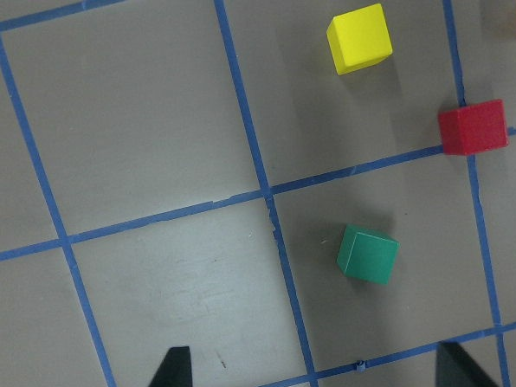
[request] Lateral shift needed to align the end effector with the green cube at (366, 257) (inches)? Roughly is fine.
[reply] That's 3 inches to the right.
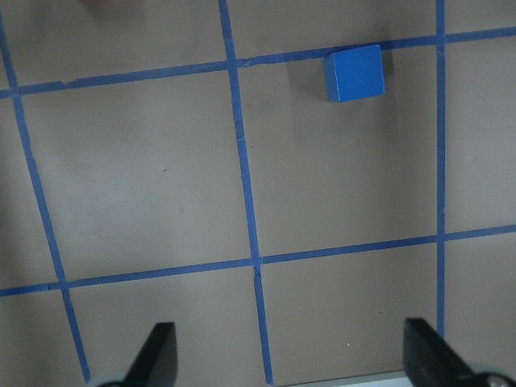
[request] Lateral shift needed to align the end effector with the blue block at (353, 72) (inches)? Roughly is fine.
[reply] That's 3 inches to the right.
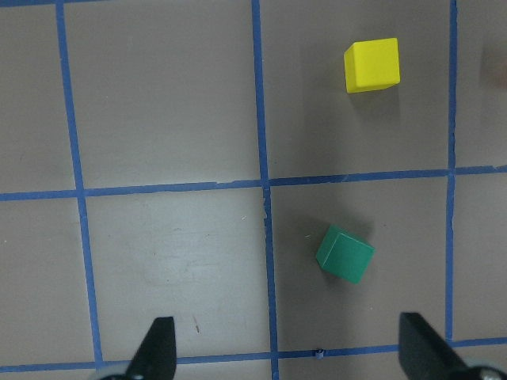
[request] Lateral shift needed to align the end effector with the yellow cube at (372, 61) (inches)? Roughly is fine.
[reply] That's 5 inches to the right.
